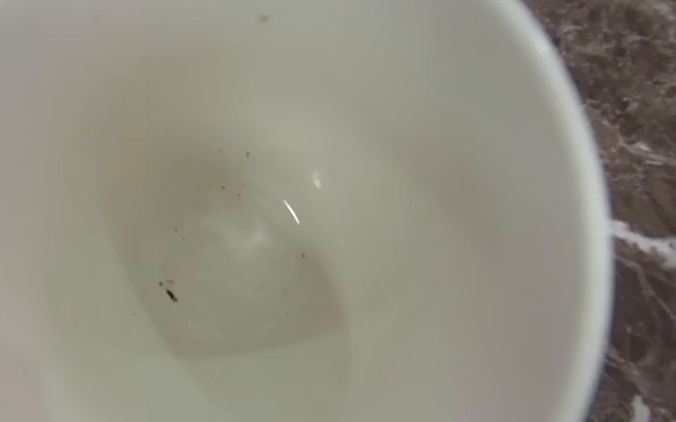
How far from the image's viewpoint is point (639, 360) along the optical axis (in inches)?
7.26

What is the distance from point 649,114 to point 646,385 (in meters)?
0.092

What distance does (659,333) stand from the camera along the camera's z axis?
0.187 meters

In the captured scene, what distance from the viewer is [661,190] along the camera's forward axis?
194 mm

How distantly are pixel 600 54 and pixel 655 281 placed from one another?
0.261 ft

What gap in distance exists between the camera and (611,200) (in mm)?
188

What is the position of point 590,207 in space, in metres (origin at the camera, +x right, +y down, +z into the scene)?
(0.027, 0.000, 0.058)

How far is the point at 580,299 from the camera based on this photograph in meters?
0.057

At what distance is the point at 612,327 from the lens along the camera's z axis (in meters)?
0.183

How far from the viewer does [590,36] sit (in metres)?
0.194

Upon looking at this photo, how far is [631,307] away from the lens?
7.32 inches

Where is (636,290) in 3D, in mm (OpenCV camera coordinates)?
(102, 27, 187)

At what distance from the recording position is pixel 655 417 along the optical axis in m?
0.183

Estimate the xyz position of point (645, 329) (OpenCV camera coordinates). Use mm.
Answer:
(105, 40, 186)
